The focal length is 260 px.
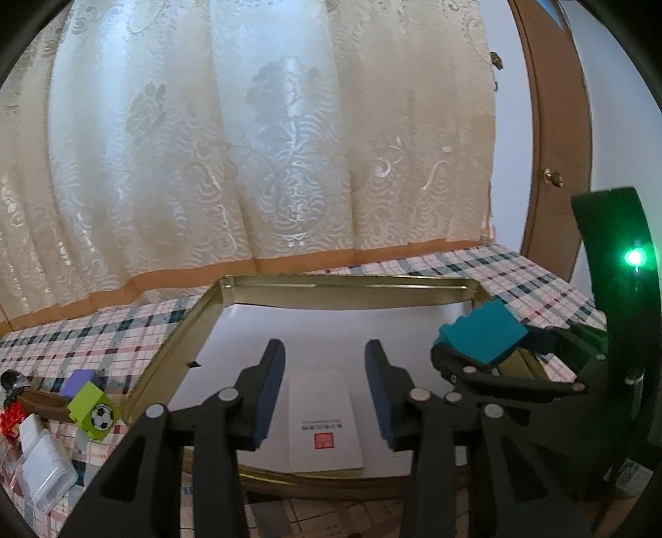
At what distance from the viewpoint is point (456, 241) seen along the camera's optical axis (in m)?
0.450

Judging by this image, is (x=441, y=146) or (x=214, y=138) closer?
(x=214, y=138)

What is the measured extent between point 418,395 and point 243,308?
0.788 feet

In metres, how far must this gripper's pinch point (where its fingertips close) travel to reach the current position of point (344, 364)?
0.092

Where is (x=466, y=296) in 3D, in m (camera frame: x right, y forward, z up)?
(0.163, 0.257, -0.016)

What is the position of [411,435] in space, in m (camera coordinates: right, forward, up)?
(0.027, 0.064, -0.047)

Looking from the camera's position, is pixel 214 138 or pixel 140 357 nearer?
pixel 140 357

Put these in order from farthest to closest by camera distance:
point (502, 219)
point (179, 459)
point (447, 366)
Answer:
point (502, 219) → point (447, 366) → point (179, 459)

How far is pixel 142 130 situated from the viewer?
21.8 cm

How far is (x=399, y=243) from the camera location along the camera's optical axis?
0.405 m

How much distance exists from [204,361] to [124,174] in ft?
0.915

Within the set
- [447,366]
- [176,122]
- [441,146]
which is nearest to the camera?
[447,366]

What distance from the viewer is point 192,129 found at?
22.2cm

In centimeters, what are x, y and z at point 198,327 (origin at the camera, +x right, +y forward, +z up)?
(-12.2, 22.2, -4.3)

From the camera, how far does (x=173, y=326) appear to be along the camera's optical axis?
26.6 cm

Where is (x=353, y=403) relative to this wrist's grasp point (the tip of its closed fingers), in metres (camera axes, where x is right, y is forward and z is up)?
(0.023, 0.047, -0.058)

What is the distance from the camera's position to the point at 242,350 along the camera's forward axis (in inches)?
8.93

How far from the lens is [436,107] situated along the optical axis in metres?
0.290

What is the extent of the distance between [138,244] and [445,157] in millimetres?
489

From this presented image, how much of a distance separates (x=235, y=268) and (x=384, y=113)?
30.7 centimetres

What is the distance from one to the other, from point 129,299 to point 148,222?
0.123m

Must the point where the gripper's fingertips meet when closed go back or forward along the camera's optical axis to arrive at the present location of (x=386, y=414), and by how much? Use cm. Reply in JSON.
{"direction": "back", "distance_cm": 5.4}

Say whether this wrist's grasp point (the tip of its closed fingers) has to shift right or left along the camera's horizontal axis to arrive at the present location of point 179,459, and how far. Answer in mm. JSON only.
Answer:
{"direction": "left", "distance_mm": 45}

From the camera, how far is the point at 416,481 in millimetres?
44

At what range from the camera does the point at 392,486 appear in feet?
0.301

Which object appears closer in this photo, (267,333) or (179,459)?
(179,459)

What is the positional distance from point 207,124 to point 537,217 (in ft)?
3.007
